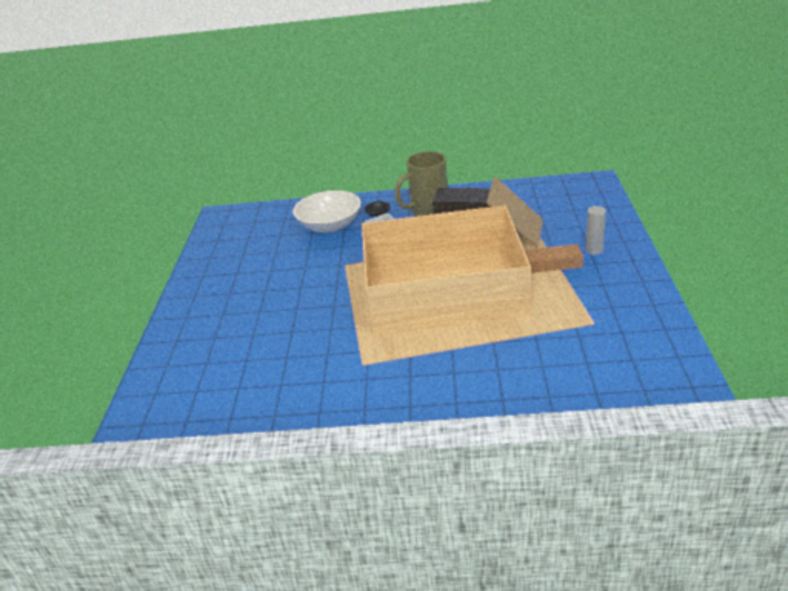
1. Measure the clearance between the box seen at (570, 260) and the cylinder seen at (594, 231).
0.02 m
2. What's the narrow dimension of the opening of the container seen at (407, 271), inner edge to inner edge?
0.18 m
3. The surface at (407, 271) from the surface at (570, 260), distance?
0.26 m
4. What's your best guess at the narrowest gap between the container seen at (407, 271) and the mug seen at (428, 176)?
0.14 m
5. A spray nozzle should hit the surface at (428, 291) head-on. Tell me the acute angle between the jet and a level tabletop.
0°
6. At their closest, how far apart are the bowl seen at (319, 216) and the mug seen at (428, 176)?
0.07 m
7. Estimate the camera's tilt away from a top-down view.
55°
